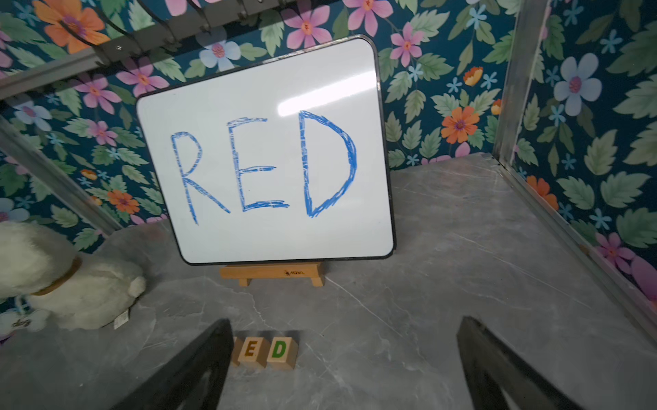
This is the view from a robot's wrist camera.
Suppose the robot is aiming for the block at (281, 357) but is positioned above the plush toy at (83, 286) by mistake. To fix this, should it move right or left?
right
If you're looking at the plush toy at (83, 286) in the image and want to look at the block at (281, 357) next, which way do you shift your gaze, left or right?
right
